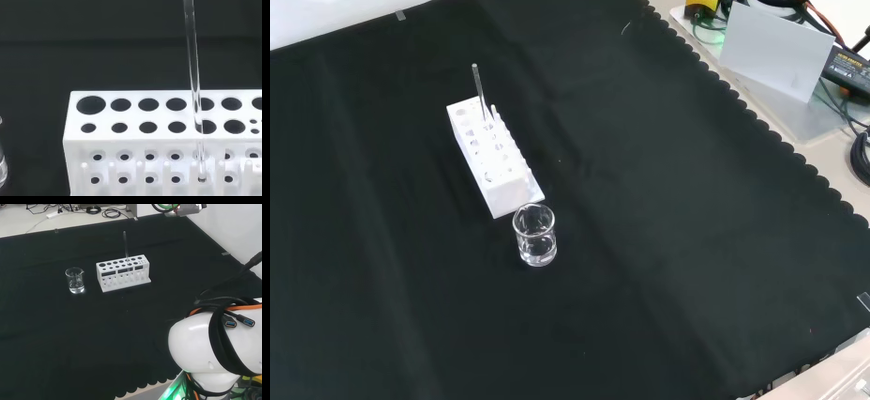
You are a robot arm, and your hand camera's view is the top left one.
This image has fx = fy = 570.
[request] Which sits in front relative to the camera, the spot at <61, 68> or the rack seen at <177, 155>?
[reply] Of the spot at <61, 68> and the rack seen at <177, 155>, the camera is closer to the rack seen at <177, 155>.
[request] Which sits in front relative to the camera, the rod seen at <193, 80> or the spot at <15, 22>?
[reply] Of the rod seen at <193, 80> and the spot at <15, 22>, the camera is closer to the rod seen at <193, 80>.
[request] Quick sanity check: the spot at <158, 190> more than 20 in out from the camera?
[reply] yes
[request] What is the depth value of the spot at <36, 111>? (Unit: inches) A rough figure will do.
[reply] The distance between the lens and the spot at <36, 111> is 28 in.
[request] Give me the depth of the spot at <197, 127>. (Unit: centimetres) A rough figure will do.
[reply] Seen from the camera, the spot at <197, 127> lies at a depth of 56 cm.
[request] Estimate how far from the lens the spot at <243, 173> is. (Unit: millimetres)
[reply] The spot at <243, 173> is at a depth of 566 mm.
